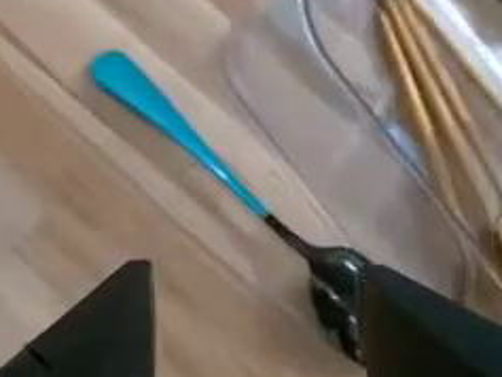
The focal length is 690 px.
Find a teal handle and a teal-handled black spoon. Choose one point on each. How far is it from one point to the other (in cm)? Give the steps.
Teal handle: pixel (119, 77), depth: about 32.8 cm
Teal-handled black spoon: pixel (335, 263), depth: about 32.3 cm
Offset across the image: about 13.5 cm
Depth offset = 32.8 - 32.3 = 0.5 cm
Straight-line distance = sqrt(offset across the image^2 + depth offset^2) = sqrt(13.5^2 + 0.5^2) = 13.5 cm
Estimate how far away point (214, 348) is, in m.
0.301
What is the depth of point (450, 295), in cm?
33.8
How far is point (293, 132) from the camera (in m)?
0.347
